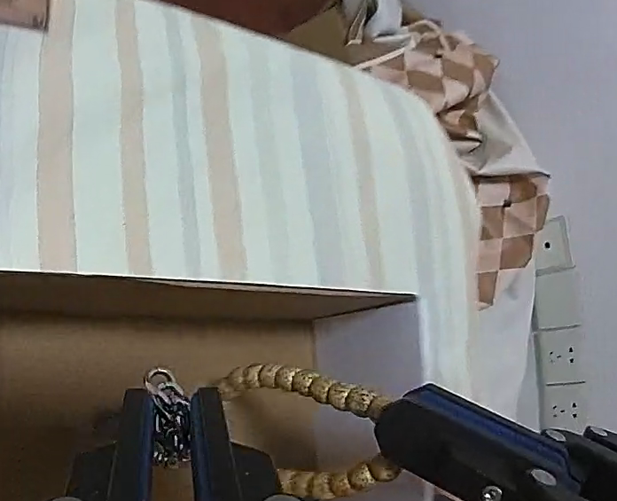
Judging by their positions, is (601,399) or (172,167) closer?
(172,167)

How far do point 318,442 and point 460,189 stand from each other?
0.203 metres

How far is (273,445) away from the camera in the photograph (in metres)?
0.246

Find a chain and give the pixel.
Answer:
(168, 410)

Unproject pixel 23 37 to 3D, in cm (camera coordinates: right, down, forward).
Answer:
(-12.4, -9.9, 20.9)

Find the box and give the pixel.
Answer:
[22,352]

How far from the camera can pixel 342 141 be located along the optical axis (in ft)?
1.044

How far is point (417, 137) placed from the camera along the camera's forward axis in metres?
0.360

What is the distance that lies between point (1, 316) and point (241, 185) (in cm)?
13.4

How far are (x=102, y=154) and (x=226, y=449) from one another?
17.0cm

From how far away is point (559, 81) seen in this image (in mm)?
820

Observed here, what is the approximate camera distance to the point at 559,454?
140 mm

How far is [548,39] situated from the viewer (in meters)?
0.827

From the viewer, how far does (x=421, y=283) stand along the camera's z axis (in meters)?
0.336

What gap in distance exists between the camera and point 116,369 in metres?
0.206

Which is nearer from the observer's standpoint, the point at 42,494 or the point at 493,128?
the point at 42,494

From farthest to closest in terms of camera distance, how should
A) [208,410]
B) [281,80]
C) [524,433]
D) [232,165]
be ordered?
[281,80], [232,165], [524,433], [208,410]

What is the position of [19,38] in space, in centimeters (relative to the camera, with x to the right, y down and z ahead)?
(-12.6, -9.9, 20.7)

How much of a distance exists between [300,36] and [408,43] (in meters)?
0.168
